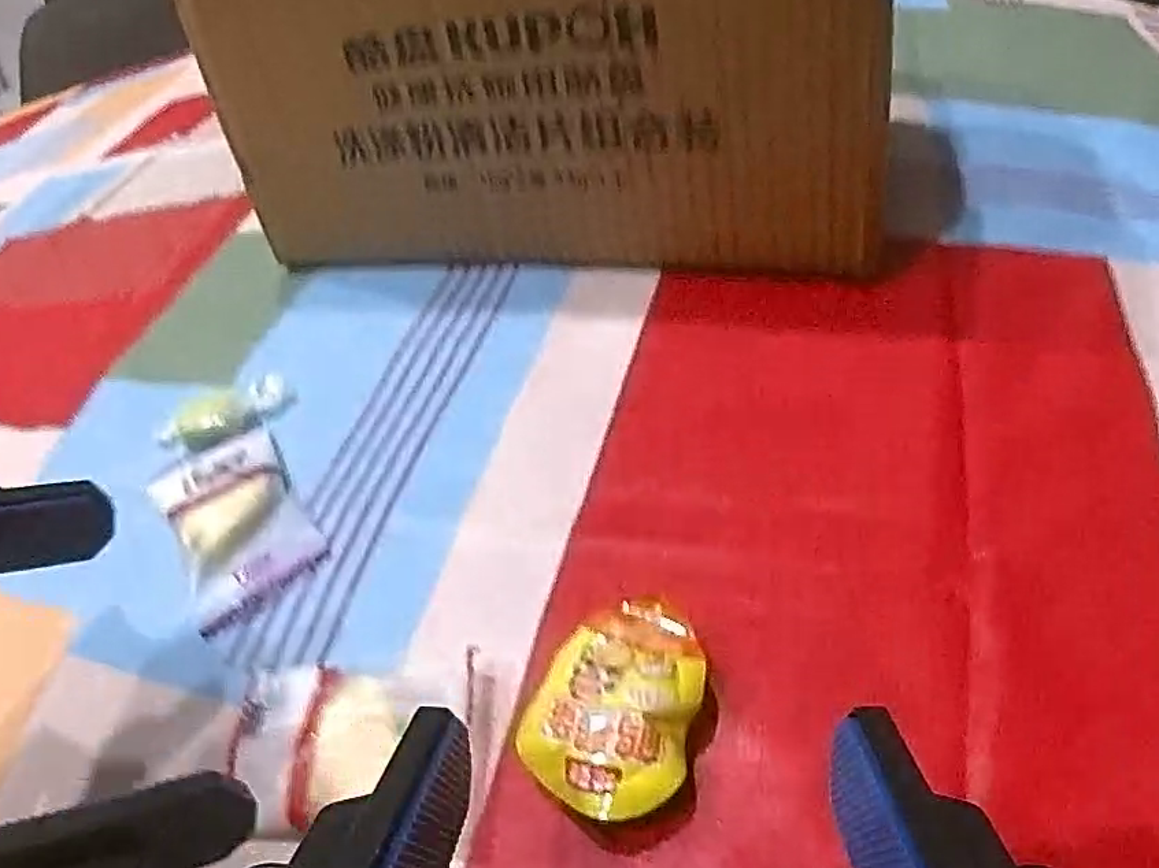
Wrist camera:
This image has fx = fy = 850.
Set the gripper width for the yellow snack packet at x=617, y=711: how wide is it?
Maybe 3 centimetres.
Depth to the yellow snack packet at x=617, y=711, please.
About 16 centimetres.
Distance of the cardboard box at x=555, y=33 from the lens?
Depth: 21 centimetres.
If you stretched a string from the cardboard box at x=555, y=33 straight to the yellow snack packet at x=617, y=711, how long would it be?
I get 18 centimetres.
